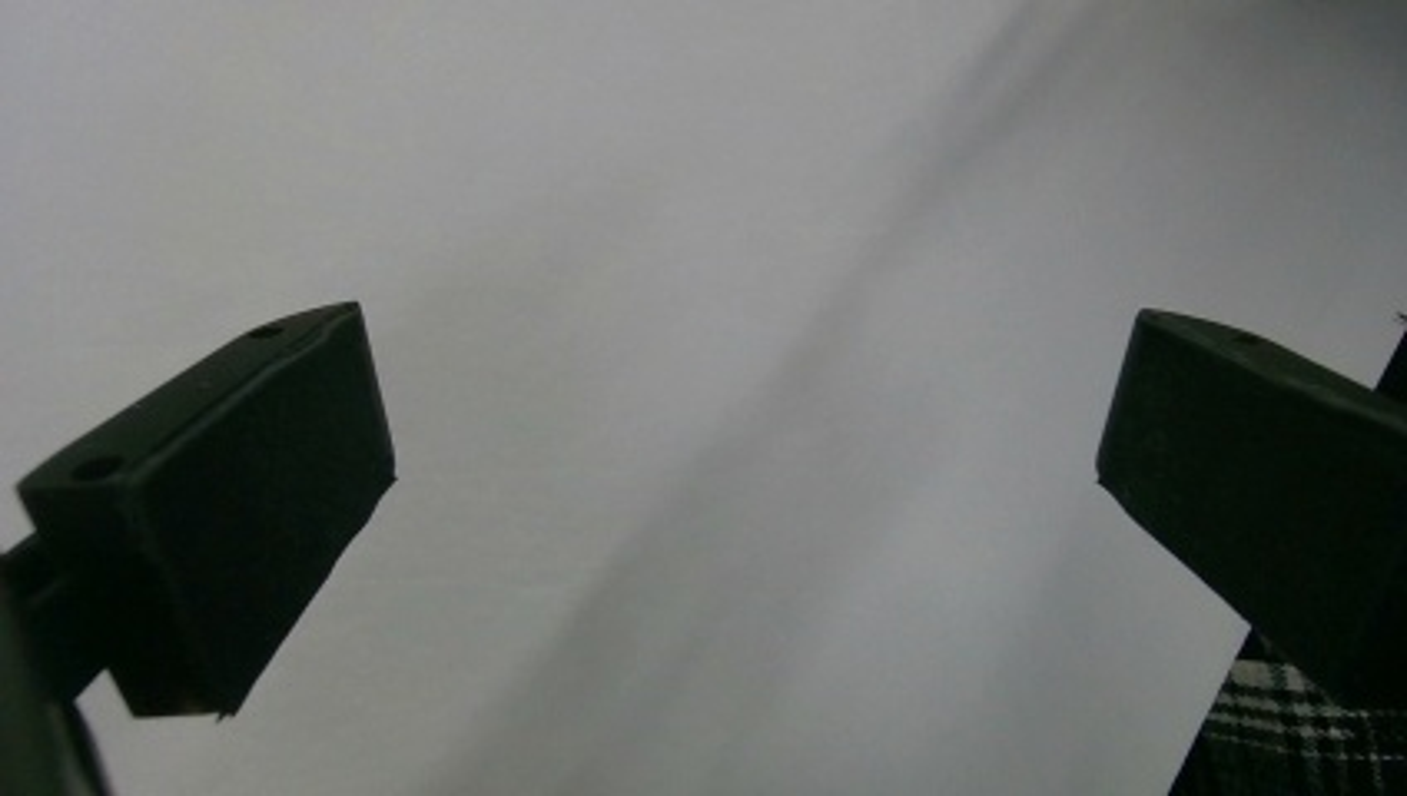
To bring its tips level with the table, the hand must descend 6.2 cm.
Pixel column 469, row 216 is 0.0 cm above the table.
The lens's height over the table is 15.9 cm.
